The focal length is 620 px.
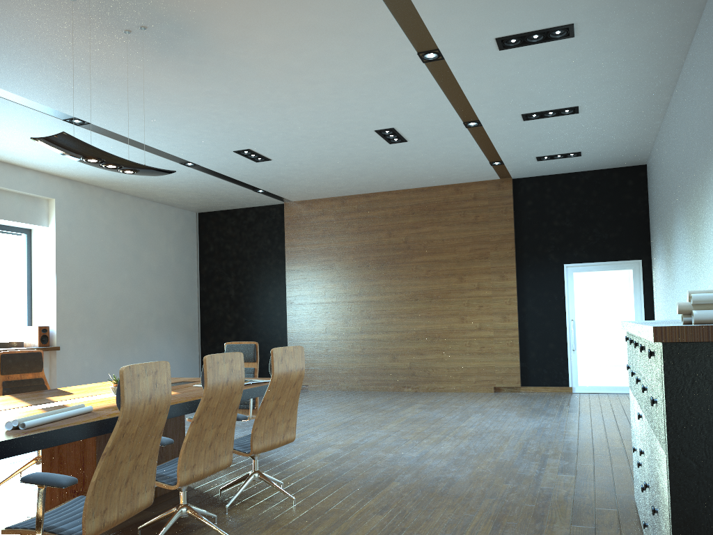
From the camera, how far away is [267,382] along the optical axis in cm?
519

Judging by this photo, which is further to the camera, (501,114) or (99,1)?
(501,114)

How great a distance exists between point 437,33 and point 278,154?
157 inches

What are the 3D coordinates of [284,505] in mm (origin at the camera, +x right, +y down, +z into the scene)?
(-511, 1484, 4375)

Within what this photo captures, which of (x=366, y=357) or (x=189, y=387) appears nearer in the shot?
(x=189, y=387)

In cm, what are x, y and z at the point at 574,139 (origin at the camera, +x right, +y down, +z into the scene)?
(301, -216, 852)

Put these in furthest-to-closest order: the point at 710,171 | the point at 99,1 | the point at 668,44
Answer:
1. the point at 668,44
2. the point at 710,171
3. the point at 99,1

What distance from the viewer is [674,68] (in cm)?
615

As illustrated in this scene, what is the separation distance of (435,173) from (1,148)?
6.33 m

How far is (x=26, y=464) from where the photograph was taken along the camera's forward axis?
522 centimetres

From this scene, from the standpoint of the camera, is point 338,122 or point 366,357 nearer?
point 338,122

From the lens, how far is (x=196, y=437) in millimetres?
3515

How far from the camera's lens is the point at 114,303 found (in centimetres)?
1072

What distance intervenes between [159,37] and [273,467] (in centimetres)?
384

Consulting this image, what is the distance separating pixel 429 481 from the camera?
4923mm

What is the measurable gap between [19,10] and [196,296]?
8.62 metres

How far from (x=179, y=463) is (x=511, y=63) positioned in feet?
15.4

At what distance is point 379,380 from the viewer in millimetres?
11440

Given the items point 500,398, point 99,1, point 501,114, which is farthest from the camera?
point 500,398

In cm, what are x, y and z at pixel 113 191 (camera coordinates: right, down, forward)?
(-426, -184, 1082)

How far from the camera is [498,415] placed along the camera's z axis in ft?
26.8

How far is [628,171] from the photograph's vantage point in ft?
33.2

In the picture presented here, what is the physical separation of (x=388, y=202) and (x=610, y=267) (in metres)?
4.02
